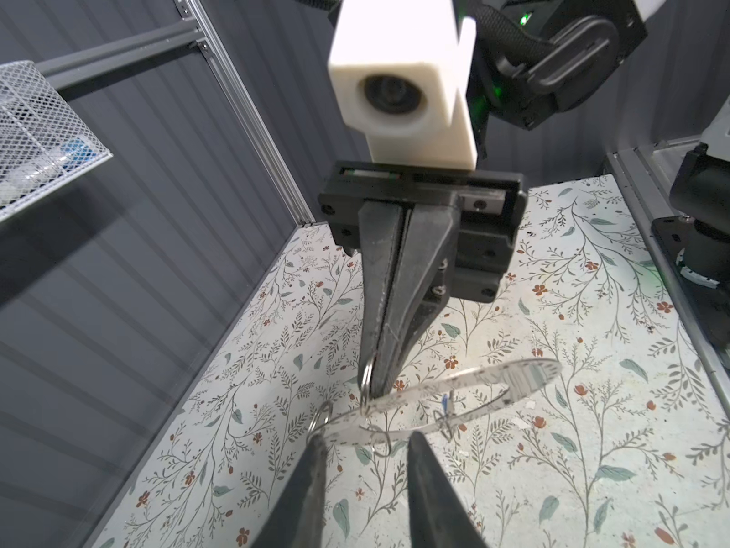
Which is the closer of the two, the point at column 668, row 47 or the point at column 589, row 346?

point at column 589, row 346

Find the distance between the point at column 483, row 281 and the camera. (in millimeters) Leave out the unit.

169

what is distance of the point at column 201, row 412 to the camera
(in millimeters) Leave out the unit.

513

